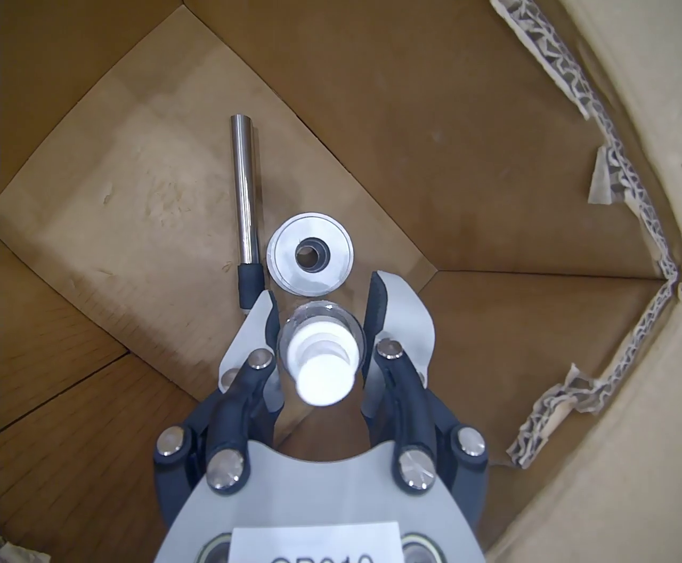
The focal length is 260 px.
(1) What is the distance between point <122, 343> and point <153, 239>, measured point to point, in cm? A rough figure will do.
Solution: ~8 cm
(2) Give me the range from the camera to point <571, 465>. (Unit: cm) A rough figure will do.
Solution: ~8 cm
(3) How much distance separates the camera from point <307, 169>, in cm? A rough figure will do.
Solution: ~20 cm
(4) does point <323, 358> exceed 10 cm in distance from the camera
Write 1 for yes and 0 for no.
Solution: 0
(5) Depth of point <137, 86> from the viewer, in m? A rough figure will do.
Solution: ~0.17 m
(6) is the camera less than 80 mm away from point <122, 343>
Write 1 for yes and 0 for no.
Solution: 0
